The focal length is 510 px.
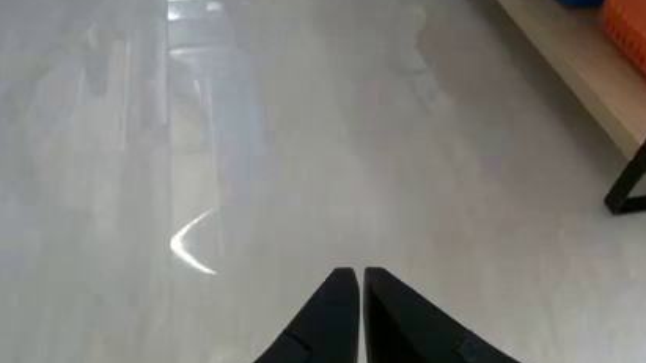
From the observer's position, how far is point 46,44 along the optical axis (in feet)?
1.287

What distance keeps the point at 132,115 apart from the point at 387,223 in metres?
0.183

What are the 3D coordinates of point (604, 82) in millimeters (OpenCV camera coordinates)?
(170, -59, 312)

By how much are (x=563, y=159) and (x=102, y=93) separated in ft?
1.014

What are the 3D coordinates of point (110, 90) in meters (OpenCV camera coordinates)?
(-0.147, -0.063, 0.357)

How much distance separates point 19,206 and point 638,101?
357 mm

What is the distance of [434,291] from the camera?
25.4 cm

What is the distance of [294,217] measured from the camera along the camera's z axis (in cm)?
28.4

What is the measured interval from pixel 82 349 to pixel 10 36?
0.288 m

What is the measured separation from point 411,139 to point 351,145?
0.040 metres

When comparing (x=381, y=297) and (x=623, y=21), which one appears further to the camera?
(x=623, y=21)

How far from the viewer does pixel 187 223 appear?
0.277m

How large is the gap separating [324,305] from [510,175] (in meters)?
0.259

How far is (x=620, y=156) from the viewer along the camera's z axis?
331 millimetres

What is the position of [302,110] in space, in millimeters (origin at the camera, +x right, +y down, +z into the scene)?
(-14, -47, 349)

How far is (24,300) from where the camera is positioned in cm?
24.0

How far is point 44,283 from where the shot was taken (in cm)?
24.7

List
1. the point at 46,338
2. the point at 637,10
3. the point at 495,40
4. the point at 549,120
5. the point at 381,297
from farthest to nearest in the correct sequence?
1. the point at 495,40
2. the point at 549,120
3. the point at 637,10
4. the point at 46,338
5. the point at 381,297

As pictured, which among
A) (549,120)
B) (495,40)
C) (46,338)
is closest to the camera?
(46,338)

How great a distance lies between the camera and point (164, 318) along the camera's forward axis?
0.237m

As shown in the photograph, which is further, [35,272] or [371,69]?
[371,69]

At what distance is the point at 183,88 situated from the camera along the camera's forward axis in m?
0.362

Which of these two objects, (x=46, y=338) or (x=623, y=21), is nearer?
(x=46, y=338)
